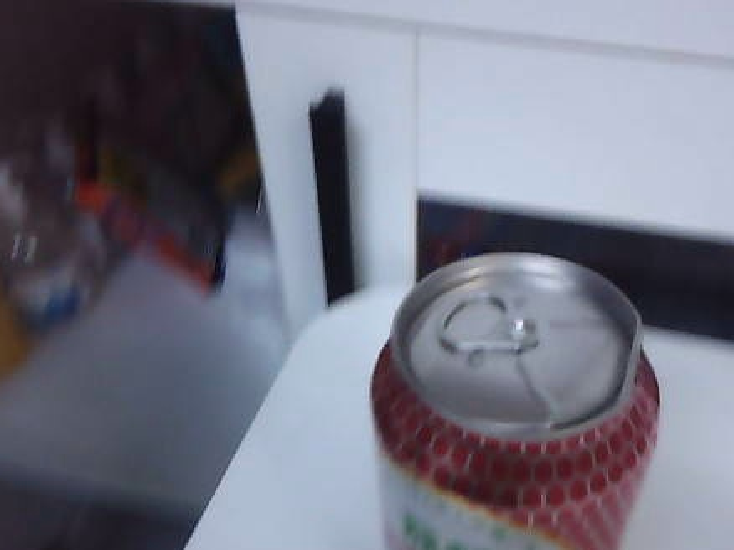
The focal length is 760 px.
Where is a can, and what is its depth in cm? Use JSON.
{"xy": [513, 386], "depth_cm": 15.8}
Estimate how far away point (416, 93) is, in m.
0.30
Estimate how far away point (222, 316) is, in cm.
77.6
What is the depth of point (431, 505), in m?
0.16
